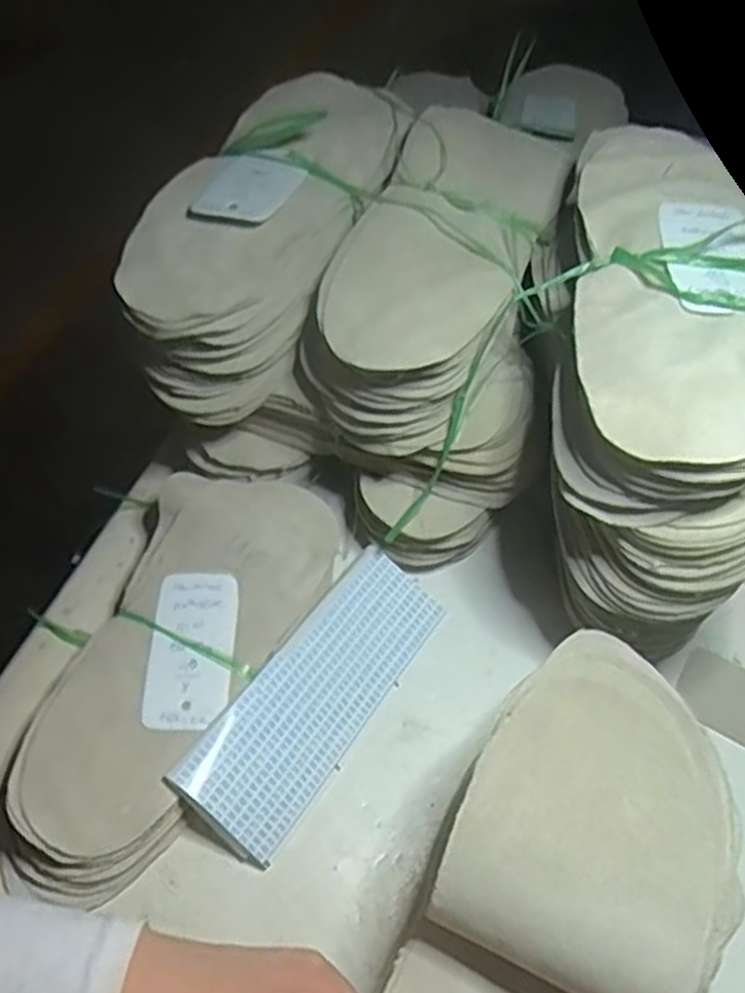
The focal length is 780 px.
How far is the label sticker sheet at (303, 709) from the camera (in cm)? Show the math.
Endpoints: (421, 589), (210, 829)
Actual size: about 20.3 cm
Size in pixels = sqrt((421 - 210)^2 + (829 - 589)^2) = 320 px
Depth = focal length * actual size / size in pixels = 780 * 20.3 / 320 = 49.5 cm
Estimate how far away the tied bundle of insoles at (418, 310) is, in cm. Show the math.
Endpoints: (462, 109), (403, 566)
Actual size: about 32.7 cm
Size in pixels = sqrt((462 - 403)^2 + (566 - 109)^2) = 461 px
Depth = focal length * actual size / size in pixels = 780 * 32.7 / 461 = 55.3 cm
